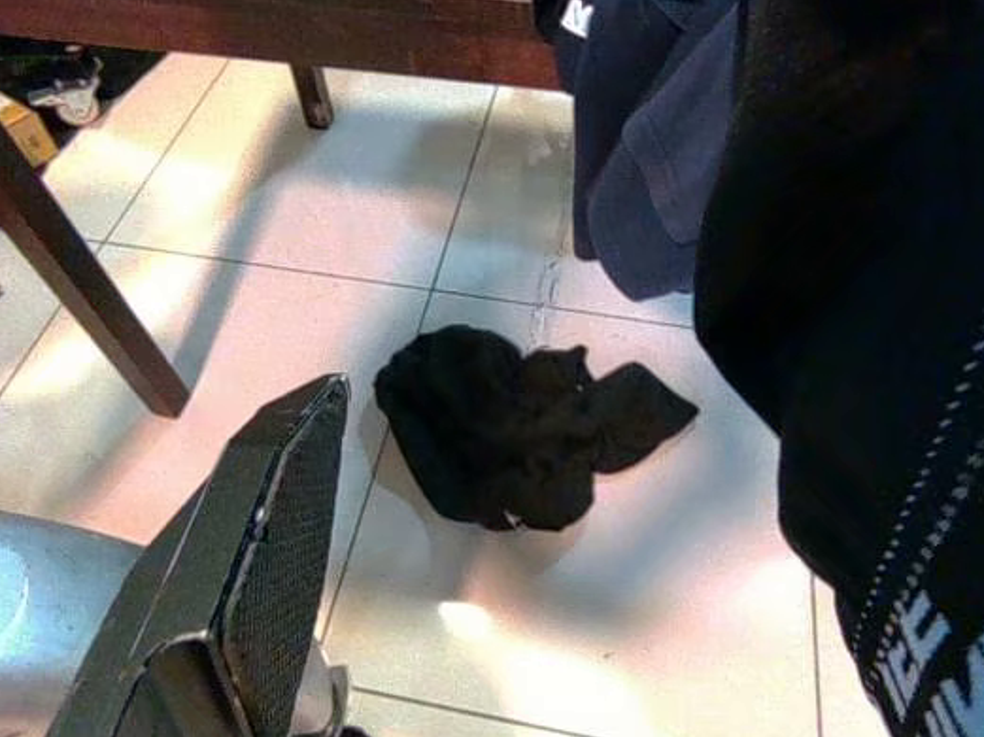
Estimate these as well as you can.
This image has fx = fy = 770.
**Question:** Is the width of the dark garment at pixel (507, 435) above 200mm? Format: JSON
**Answer:** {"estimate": true}

**Question:** Please report the distance between the lens and the dark garment at pixel (507, 435). Measure in mm. Roughly is fine. Format: JSON
**Answer:** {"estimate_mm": 925}

